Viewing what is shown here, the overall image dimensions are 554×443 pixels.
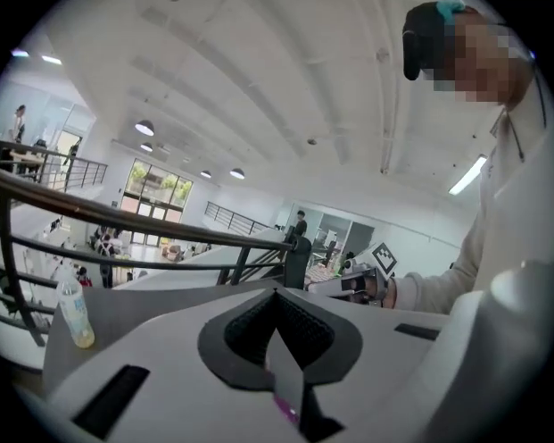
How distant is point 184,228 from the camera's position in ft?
1.910

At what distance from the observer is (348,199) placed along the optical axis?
312.8cm

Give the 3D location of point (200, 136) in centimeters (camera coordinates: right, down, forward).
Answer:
(-266.5, -298.4, 382.2)

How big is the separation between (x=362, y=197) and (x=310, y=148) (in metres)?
1.967

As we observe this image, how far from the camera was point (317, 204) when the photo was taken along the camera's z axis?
3.620 m

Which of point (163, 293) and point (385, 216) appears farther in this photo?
point (385, 216)

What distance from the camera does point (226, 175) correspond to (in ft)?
21.649

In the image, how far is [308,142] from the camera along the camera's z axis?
223.9 centimetres

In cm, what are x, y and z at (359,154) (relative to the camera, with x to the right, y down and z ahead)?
(203.2, -162.0, 279.1)

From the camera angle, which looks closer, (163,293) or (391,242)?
(163,293)

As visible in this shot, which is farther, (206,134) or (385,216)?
(206,134)

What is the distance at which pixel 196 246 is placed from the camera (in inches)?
212.57

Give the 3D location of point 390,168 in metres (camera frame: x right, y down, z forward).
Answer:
(2.522, -1.173, 2.363)

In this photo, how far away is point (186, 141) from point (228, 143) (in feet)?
6.789

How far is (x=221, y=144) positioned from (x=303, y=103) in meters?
3.466

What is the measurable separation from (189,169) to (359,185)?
7.126 meters

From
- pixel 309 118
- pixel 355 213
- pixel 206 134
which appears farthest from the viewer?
pixel 206 134

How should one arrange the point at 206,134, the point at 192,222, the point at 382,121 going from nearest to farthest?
the point at 382,121
the point at 206,134
the point at 192,222

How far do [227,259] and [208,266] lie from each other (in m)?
1.847

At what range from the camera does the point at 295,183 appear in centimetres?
411.1

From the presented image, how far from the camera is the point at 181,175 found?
560.0 cm

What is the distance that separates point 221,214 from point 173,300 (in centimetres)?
587.5

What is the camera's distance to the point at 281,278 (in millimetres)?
1310
